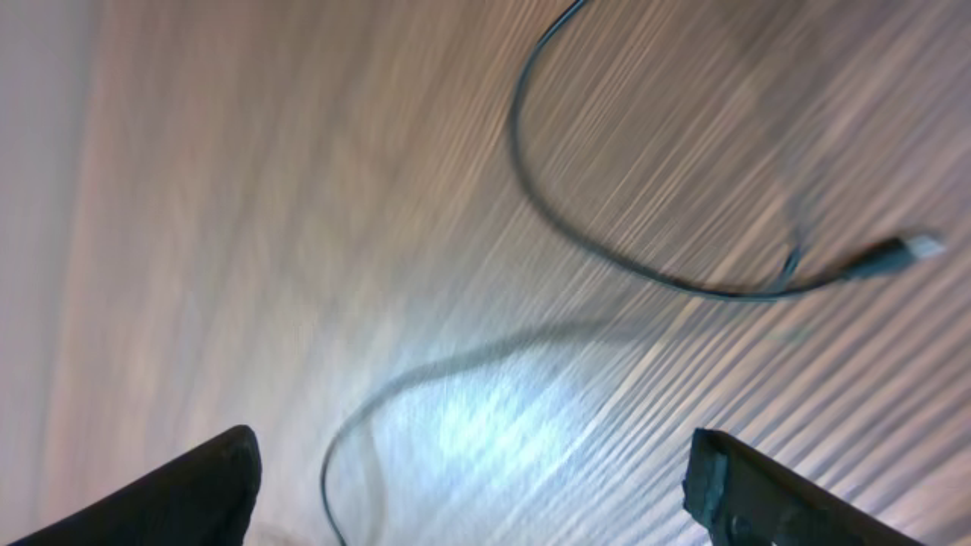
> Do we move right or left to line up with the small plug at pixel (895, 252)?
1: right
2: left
1
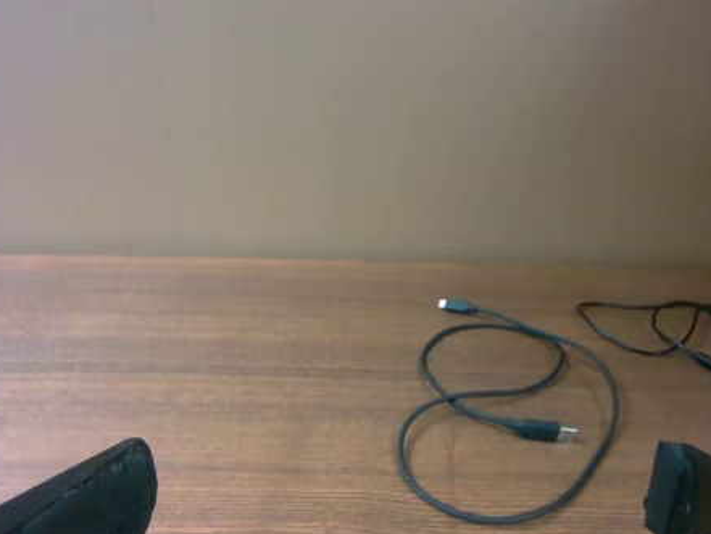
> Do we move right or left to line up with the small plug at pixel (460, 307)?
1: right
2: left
1
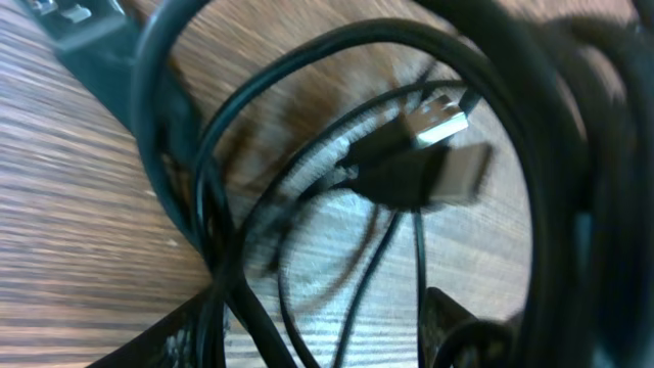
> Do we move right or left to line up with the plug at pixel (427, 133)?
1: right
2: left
1
